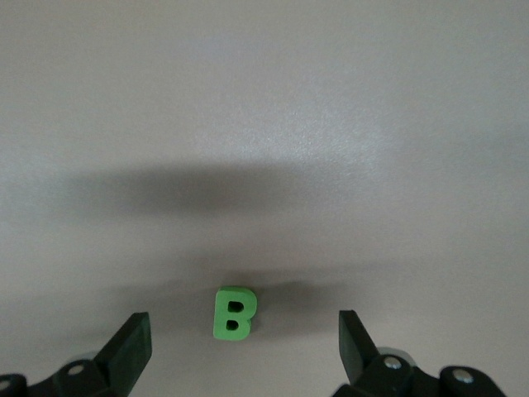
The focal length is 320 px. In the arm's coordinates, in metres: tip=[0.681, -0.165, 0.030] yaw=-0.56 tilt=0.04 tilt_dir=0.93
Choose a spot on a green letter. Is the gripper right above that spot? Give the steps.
Green letter: at (235, 302)
Where the gripper would land: (247, 296)
Gap right in the picture ≈ -0.008 m
Gap up in the picture ≈ -0.006 m
Picture right, in the arm's axes = (cos(yaw), sin(yaw)) = (cos(-0.56), sin(-0.56)) = (0.847, -0.531)
Picture up, in the arm's axes = (-sin(yaw), cos(yaw)) = (0.531, 0.847)
Move = gap right · picture right + gap up · picture up = -0.008 · (0.847, -0.531) + (-0.006) · (0.531, 0.847) = (-0.010, -0.001) m
New position = tip + move = (0.681, -0.165) + (-0.010, -0.001) = (0.671, -0.166) m
Distance to move = √((-0.010)² + (-0.001)²) = 0.010 m
Lined up (within 0.02 m)? 0.010 < 0.02, so yes
